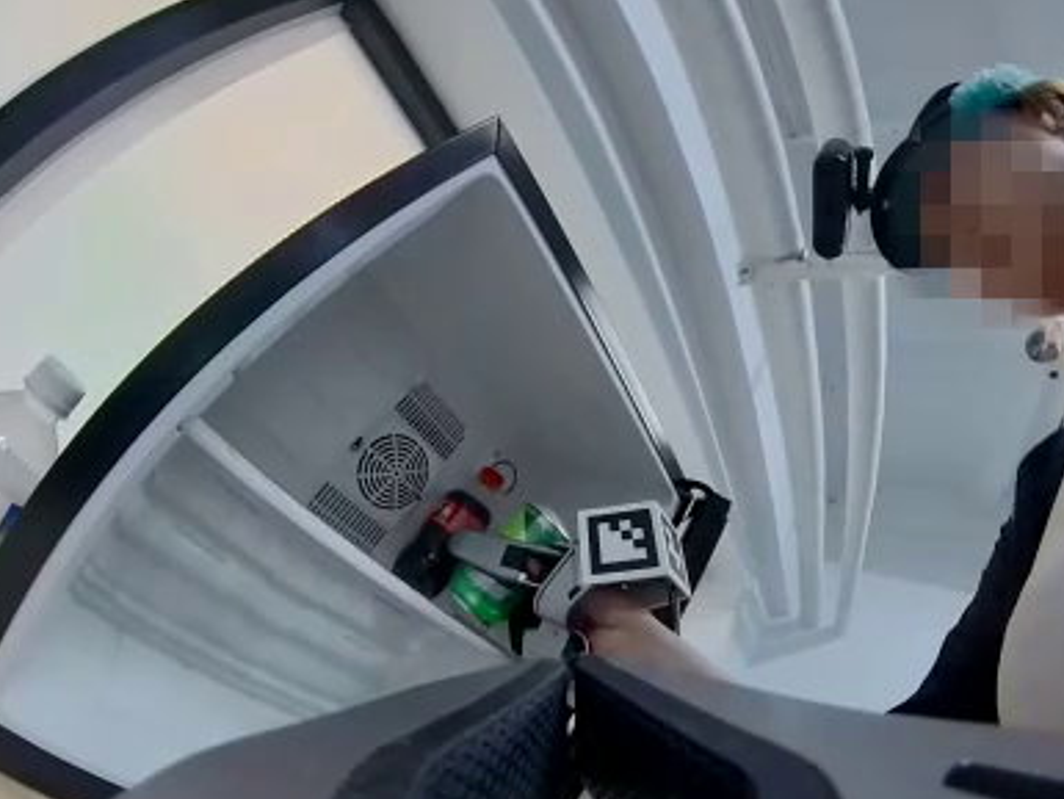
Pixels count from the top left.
Prompt: How far from the camera would you say the round fan grille at pixel column 393, row 471 is (m)? A rough figure will do.
Response: Its depth is about 0.41 m.

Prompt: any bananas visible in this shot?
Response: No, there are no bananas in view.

Prompt: What would you say the width of the round fan grille at pixel column 393, row 471 is (m)? A rough figure will do.
Response: roughly 0.08 m

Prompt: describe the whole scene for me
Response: A mini fridge with a dark frame holds a dark soda bottle with a red cap and some green cans, with a round fan grille on its back wall. A hand-held gripper with a black-and-white marker cube is reaching in among the drinks. A person with a blurred face, wearing a head-mounted device, is at the right, and the dark jaws of the camera's own gripper show along the bottom edge.

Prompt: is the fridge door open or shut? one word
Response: Open

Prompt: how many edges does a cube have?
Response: A cube has 12 edges.

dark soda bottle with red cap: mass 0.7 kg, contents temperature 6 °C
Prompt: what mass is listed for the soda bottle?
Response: 0.7 kg

